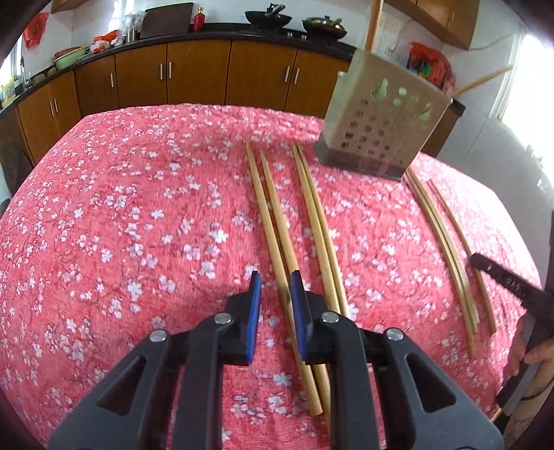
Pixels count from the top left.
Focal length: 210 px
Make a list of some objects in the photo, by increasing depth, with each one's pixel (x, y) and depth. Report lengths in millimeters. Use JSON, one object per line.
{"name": "wooden chopstick", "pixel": [314, 405], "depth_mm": 87}
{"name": "wooden chopstick", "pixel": [320, 375], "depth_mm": 100}
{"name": "wooden chopstick", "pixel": [341, 296], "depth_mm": 134}
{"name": "wooden chopstick", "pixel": [329, 289], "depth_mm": 135}

